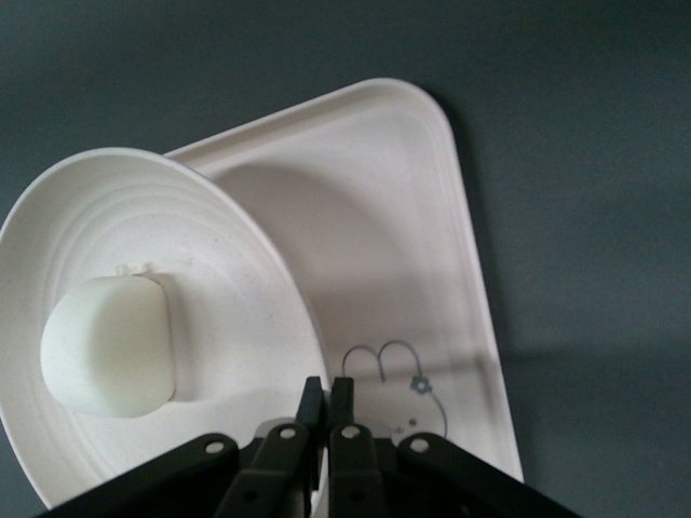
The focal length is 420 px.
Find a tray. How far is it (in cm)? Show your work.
Pixel: (410, 216)
Edges: (290, 110), (513, 426)
Size in pixels = sqrt((513 - 290)^2 + (426 - 110)^2) = 387 px
Actual size: about 18.3 cm
Distance = focal length * actual size / size in pixels = 420 * 18.3 / 387 = 19.9 cm
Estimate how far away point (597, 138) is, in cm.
16.8
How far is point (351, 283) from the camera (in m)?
0.21
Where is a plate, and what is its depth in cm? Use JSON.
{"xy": [248, 282], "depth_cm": 16.6}
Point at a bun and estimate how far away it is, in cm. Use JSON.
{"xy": [108, 345], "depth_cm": 15.2}
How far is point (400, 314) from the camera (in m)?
0.20
